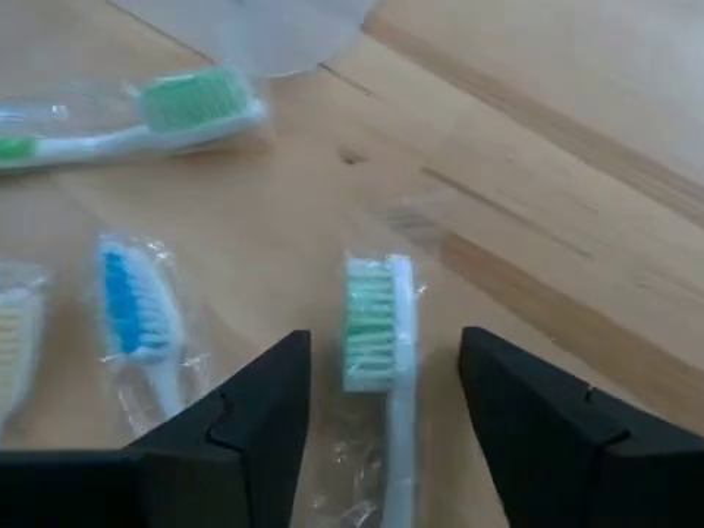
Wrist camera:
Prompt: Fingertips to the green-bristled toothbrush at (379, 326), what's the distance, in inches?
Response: 0.5 in.

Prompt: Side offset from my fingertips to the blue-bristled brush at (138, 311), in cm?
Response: 5.8 cm to the left.

